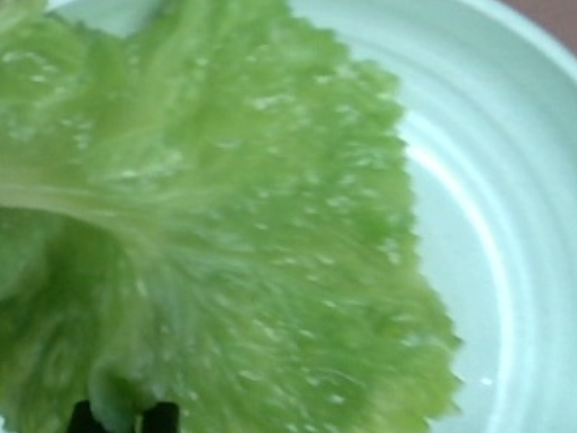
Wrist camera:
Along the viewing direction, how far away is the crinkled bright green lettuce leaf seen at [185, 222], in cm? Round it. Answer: 15 centimetres
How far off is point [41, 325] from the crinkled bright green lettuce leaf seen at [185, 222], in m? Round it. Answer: 0.04 metres
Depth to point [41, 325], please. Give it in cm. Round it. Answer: 15 centimetres
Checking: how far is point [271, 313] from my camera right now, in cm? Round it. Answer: 16 centimetres
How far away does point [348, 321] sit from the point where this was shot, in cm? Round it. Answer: 16 centimetres
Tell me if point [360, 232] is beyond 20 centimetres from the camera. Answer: no
